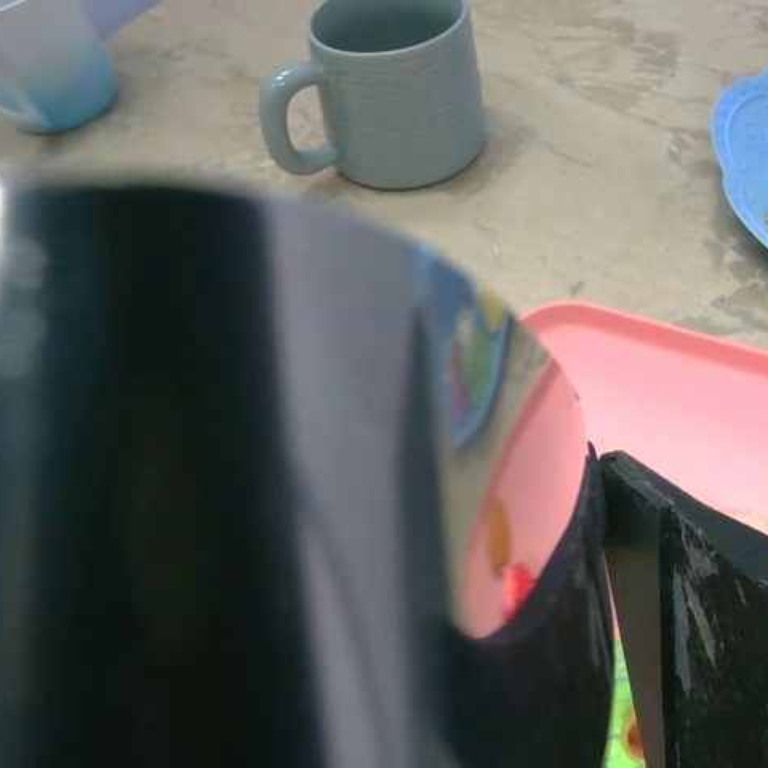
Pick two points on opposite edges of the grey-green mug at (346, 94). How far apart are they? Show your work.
Physical span ≈ 12.4 cm
Edges: (261, 94), (480, 94)
Span in pixels = 480 - 261 = 219 px
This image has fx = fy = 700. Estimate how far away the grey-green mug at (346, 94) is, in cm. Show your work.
Depth = focal length * physical span / span in pixels = 700 * 12.4 / 219 = 39.6 cm
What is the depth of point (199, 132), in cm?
48.3
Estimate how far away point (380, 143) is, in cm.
39.7
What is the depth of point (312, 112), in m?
0.481
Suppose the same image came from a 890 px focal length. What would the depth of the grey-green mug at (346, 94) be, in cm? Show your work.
Depth = focal length * physical span / span in pixels = 890 * 12.4 / 219 = 50.4 cm
